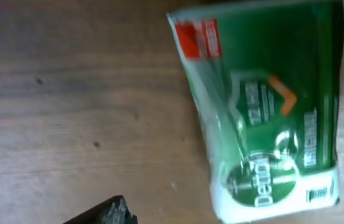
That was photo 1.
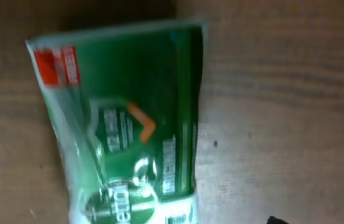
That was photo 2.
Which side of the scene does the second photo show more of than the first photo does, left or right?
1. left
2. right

2. right

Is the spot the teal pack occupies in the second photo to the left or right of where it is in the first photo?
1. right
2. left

2. left

